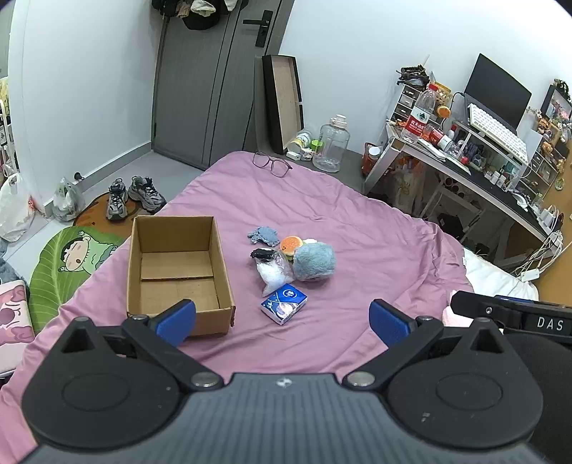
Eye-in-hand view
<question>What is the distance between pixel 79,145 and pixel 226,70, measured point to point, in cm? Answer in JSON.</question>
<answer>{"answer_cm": 87.1}</answer>
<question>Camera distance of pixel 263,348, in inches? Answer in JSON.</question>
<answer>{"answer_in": 15.6}</answer>
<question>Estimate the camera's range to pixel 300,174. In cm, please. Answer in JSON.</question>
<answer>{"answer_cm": 81.7}</answer>
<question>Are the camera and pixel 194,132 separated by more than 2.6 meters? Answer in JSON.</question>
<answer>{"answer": false}</answer>
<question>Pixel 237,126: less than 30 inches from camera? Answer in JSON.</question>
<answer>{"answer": false}</answer>
